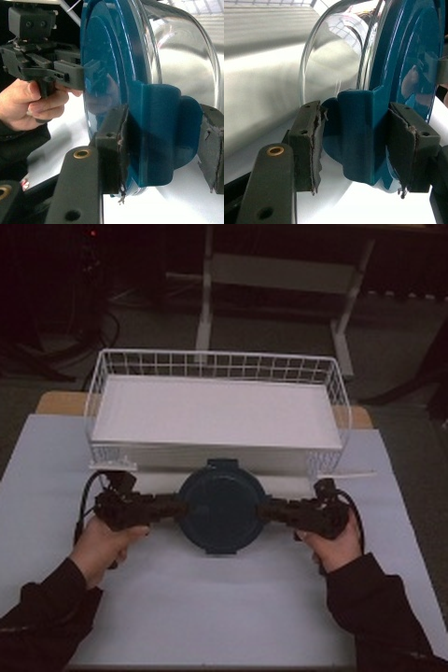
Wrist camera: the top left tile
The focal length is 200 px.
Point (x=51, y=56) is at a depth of 267 mm.
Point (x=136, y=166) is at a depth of 90 mm.
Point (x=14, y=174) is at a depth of 423 mm.
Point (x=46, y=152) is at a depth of 423 mm.
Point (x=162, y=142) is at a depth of 85 mm.
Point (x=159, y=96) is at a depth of 81 mm.
